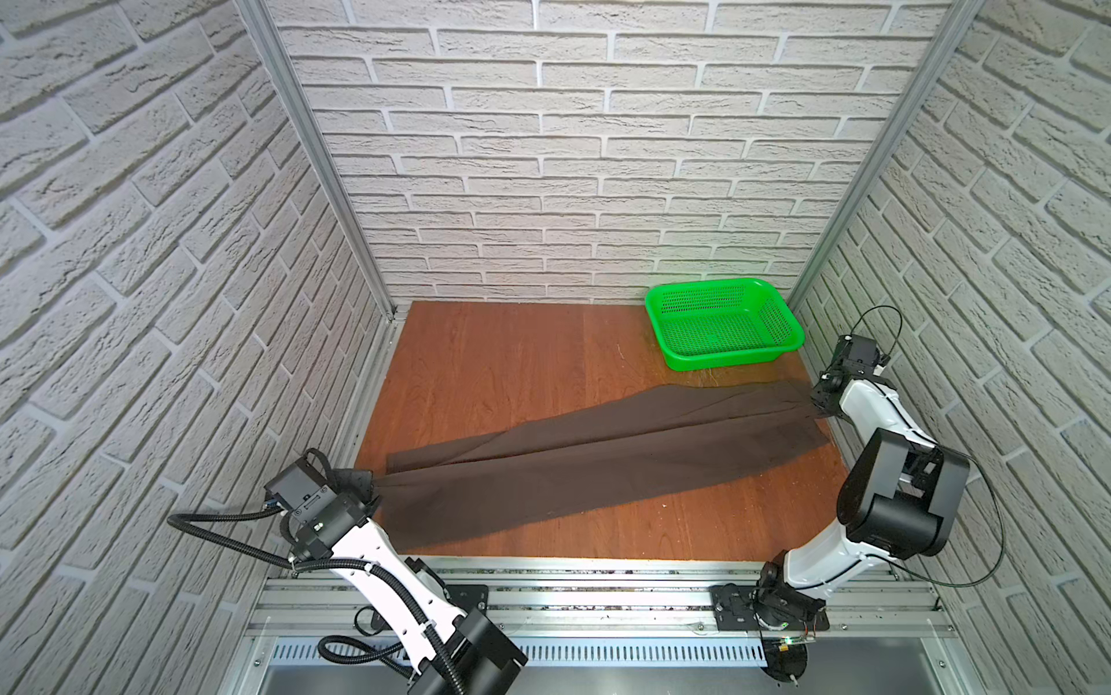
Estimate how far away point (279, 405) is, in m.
0.797
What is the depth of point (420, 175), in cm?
97.1
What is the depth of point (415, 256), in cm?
114.6
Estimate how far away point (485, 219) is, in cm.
106.1
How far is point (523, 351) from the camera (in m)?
1.145
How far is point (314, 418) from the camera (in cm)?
91.1
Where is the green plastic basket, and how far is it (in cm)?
(695, 324), 121.6 cm
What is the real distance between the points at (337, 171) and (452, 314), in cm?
45.4
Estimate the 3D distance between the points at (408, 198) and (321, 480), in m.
0.697
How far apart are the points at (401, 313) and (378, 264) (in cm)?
16.1
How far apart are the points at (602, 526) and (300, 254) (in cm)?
83.0
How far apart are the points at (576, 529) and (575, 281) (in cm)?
67.2
